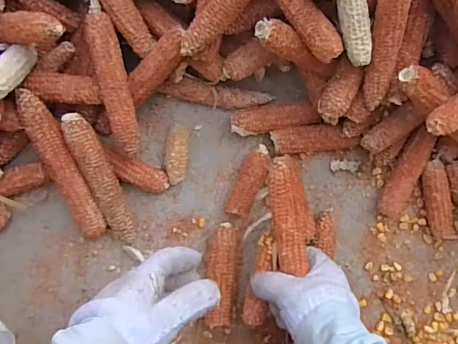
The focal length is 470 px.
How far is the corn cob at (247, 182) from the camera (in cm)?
57.5
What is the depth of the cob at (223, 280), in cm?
55.8
